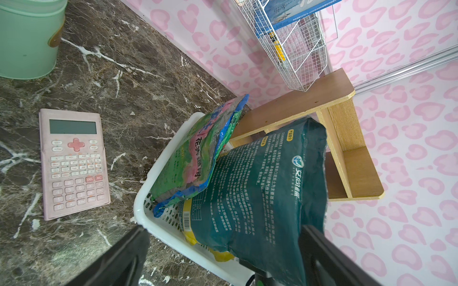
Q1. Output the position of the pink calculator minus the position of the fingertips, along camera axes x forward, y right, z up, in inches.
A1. (6.7, -9.8, 0.9)

